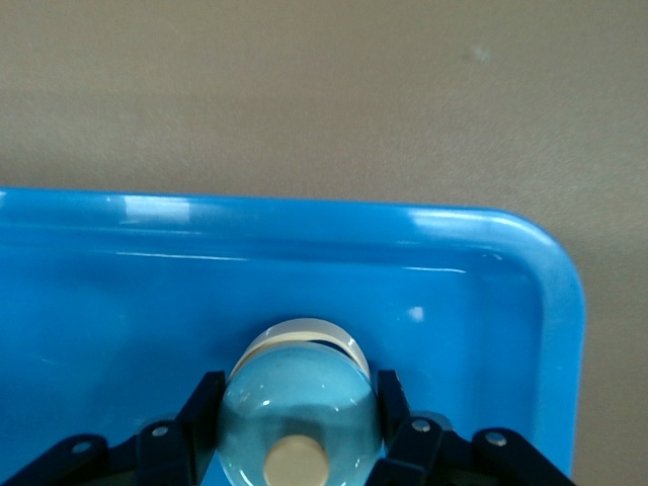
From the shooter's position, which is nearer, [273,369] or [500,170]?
[273,369]

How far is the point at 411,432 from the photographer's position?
0.357 ft

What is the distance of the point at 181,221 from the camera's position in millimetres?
130

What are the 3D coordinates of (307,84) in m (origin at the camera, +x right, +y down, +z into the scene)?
(-0.008, -0.064, 0.156)

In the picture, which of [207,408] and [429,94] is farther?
[429,94]

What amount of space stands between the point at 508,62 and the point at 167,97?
137 millimetres

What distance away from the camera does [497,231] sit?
0.125 m

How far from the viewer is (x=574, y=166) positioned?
0.154 meters

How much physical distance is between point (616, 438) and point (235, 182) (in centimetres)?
19.0

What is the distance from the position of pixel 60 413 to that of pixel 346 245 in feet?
0.485

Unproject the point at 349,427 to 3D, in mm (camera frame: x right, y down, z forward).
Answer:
(8, 60, 128)

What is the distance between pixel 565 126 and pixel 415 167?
0.061m

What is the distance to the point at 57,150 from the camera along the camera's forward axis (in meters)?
0.163

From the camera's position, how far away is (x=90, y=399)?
0.168 meters

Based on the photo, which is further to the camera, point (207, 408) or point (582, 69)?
point (582, 69)

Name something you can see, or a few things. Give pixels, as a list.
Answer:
- clear bell [296,410]

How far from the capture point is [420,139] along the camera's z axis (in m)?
0.156

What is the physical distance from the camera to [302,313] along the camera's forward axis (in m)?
0.161
